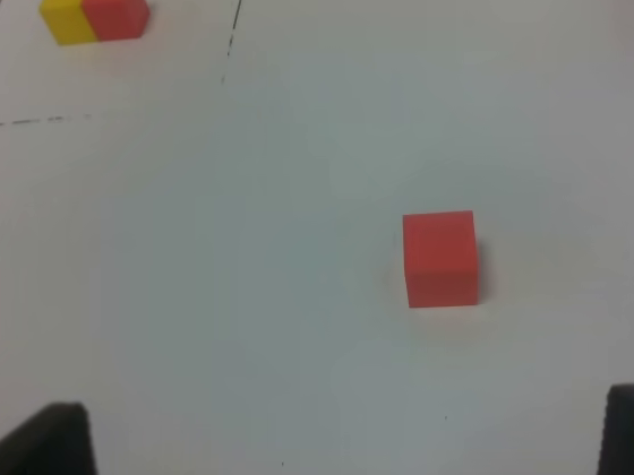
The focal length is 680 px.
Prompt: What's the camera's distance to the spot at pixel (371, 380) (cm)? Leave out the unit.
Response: 34.1

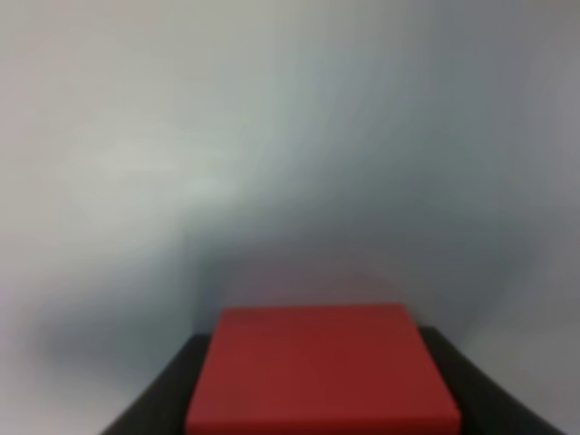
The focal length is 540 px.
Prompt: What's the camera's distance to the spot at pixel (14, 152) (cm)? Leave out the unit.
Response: 8.9

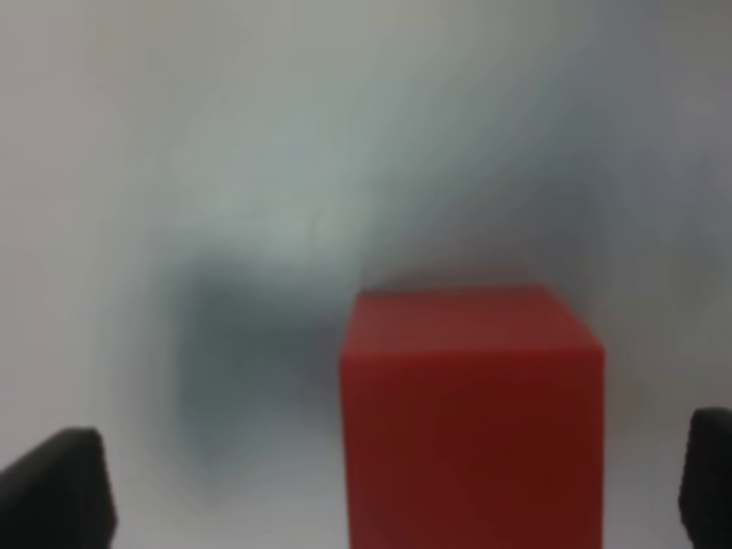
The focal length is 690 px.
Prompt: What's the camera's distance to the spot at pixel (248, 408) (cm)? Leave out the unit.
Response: 12.6

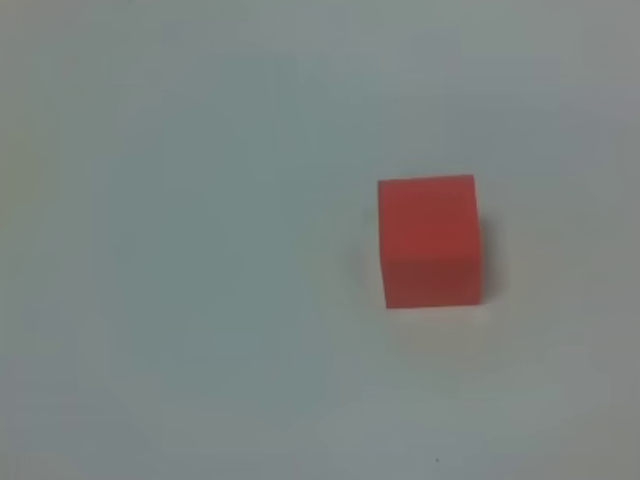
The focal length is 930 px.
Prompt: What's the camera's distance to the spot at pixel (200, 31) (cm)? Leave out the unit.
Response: 48.0

